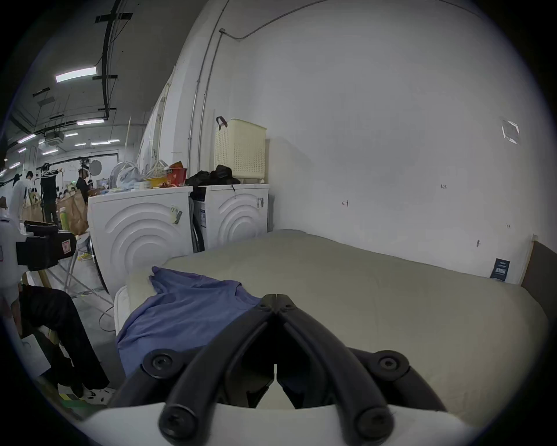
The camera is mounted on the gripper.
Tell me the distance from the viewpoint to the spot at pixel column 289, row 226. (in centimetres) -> That's 138.2 centimetres.
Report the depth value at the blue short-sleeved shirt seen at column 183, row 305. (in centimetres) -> Depth: 40.9 centimetres.
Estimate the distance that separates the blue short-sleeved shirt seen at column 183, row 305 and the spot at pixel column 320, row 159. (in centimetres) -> My estimate is 117.4 centimetres.
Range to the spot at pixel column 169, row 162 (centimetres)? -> 144.8 centimetres or so.
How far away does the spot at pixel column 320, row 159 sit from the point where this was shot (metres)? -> 1.124 metres, roughly.
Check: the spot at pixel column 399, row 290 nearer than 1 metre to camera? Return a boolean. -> True
